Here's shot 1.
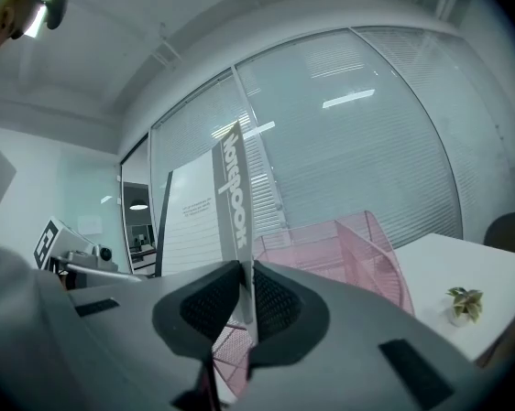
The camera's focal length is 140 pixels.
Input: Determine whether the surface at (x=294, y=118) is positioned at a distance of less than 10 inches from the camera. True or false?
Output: False.
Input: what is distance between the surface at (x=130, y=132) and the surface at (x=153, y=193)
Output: Approximately 49.1 inches.
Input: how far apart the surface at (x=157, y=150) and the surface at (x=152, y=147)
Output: Approximately 3.6 inches.
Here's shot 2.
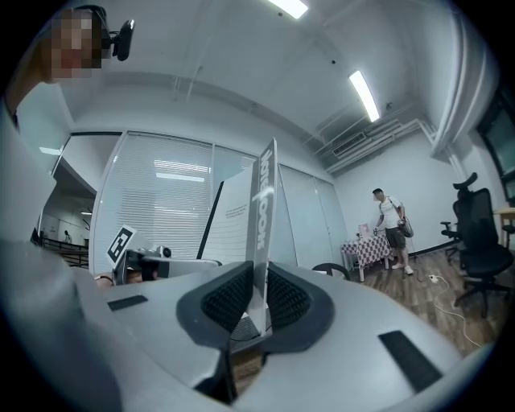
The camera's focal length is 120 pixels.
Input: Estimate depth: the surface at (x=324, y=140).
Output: Approximately 103.2 inches.
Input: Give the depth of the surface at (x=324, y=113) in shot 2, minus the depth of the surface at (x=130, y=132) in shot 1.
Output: 27.0 inches.
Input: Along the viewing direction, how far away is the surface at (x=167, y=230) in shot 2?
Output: Approximately 35.6 inches.
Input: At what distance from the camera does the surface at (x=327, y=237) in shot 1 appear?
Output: Approximately 15.2 inches.
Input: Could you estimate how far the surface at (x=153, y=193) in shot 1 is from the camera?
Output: Approximately 43.3 inches.
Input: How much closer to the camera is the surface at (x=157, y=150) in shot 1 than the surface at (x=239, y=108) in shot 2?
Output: 35.0 inches.
